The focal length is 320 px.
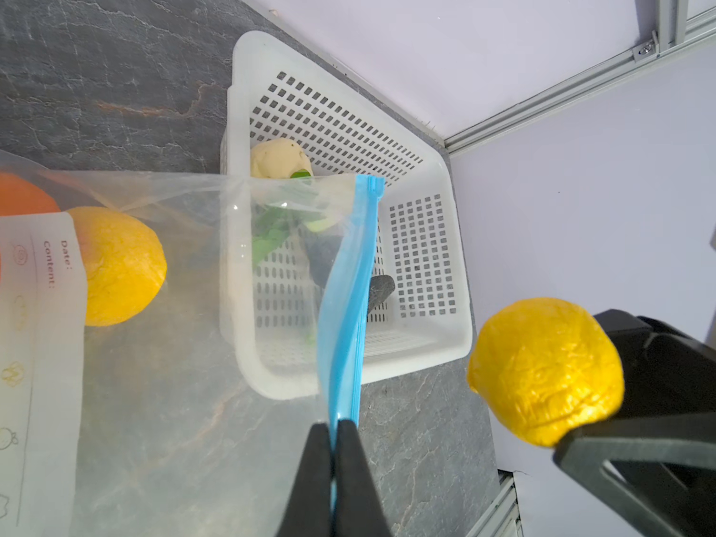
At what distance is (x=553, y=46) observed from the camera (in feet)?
1.94

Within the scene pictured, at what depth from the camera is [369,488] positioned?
0.07m

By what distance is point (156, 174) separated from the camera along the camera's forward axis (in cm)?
26.3

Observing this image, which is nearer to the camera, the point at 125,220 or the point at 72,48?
the point at 125,220

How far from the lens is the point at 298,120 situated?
0.34m

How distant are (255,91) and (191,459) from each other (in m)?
0.31

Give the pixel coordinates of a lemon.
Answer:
(120, 265)

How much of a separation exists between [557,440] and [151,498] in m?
0.27

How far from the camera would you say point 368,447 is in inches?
16.31

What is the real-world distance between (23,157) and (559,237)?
81.5 centimetres

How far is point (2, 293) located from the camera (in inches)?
5.32

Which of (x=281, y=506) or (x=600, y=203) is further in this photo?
(x=600, y=203)

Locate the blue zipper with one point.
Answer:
[351,294]

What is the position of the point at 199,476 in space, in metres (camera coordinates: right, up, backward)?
(-0.131, -0.158, -0.255)

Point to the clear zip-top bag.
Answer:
(160, 354)

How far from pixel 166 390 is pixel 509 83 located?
757 millimetres

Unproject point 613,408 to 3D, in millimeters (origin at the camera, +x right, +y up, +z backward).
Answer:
(90, -47, -126)

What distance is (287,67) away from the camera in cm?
28.5

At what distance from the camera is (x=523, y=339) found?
0.13 metres

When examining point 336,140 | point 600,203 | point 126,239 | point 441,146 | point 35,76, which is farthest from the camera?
point 441,146
